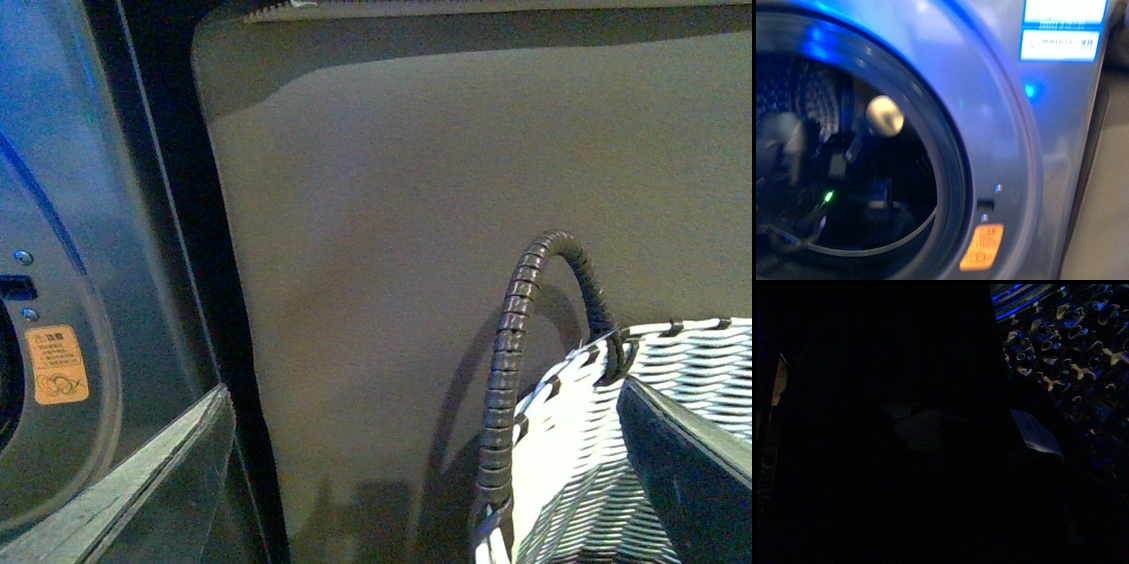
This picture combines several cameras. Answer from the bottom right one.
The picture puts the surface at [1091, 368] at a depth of 9.9 inches.
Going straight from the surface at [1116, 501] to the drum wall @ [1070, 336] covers 10.0 inches.
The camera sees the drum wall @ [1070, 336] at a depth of 10.7 inches.
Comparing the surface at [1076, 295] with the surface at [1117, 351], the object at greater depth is the surface at [1076, 295].
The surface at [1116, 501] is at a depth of 2.9 inches.
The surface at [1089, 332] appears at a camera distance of 10.3 inches.
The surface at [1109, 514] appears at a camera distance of 2.9 inches.
